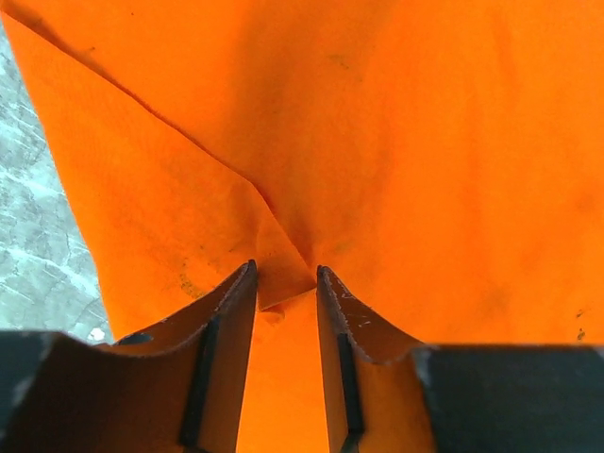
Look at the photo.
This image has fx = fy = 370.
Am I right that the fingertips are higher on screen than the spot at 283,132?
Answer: No.
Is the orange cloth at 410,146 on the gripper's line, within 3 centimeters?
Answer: No.
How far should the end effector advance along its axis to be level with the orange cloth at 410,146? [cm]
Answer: 4.5
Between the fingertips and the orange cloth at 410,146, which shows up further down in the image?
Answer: The fingertips.
